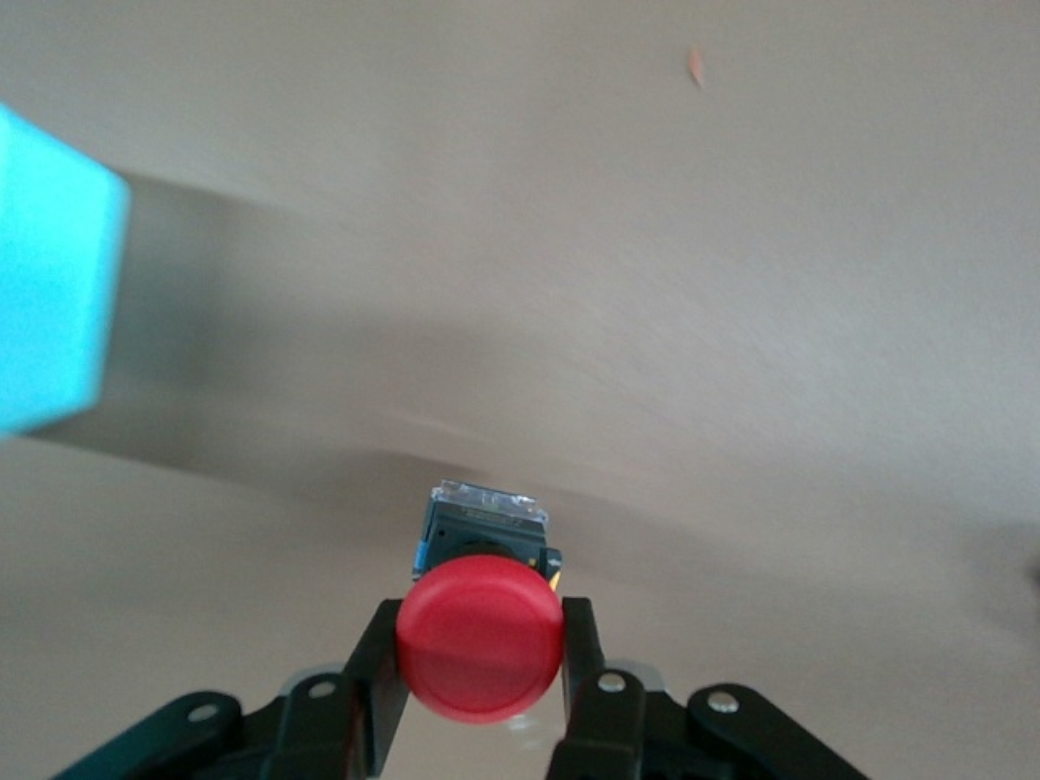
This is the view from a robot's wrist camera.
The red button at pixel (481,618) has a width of 4cm.
